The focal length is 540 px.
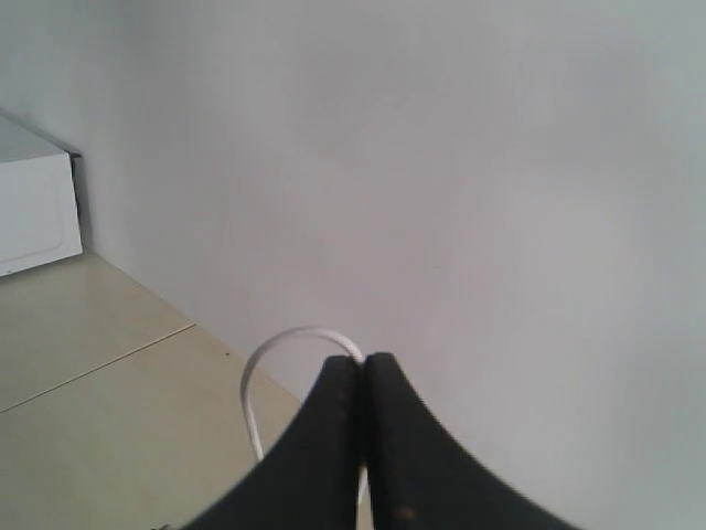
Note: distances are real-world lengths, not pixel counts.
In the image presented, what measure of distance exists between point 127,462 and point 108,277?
50.7 cm

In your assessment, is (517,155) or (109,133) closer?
(517,155)

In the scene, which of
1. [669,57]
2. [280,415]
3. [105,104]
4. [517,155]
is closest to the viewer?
[669,57]

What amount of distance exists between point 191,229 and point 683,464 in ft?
2.537

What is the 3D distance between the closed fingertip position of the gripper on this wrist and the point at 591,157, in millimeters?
426

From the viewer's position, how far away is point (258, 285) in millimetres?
872

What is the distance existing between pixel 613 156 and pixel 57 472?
2.564 feet

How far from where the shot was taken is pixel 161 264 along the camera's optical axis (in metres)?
1.068

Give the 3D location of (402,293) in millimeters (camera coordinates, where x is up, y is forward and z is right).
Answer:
(-62, 671, 62)

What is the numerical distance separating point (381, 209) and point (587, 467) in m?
0.354

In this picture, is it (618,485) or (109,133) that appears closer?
(618,485)

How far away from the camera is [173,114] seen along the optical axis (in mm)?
883

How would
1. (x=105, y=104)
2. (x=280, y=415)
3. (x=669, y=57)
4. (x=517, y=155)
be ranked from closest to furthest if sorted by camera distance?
(x=669, y=57) → (x=517, y=155) → (x=280, y=415) → (x=105, y=104)

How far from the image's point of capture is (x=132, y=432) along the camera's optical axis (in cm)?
81.7

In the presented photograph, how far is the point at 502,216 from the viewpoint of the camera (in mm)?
549

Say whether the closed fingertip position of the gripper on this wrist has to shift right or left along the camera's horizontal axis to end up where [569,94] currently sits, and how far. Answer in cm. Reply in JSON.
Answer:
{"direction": "right", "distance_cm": 18.7}

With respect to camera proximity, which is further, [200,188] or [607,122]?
[200,188]

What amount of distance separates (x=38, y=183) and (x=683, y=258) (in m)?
1.135

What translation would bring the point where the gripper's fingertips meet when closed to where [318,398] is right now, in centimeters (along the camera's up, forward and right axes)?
(0.6, -2.4, -0.7)

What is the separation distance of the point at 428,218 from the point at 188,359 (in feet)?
1.861

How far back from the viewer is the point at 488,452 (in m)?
0.654

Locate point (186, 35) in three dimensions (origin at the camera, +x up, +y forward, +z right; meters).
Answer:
(0.301, 0.797, -0.240)

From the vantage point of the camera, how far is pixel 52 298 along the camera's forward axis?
1.089m

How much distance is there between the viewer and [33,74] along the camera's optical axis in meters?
1.186

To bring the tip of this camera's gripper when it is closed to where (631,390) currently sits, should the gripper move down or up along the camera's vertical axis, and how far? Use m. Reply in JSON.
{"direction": "down", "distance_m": 0.104}

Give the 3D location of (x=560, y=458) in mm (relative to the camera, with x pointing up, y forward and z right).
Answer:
(-231, 589, 225)

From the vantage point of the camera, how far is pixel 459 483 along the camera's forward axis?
70 mm
